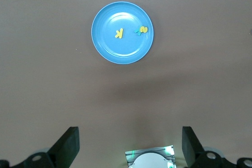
Operator question: is the blue plate at pixel (110, 48) to the gripper's left in this view? Return a boolean.
Answer: true
How far away does the blue plate at pixel (110, 48) sit from the point where this was shot? Roughly is fine.
Answer: 59 cm
Looking at this wrist-camera photo, should the end effector go up or down to be pointed right at the blue plate at pixel (110, 48)?
Answer: up
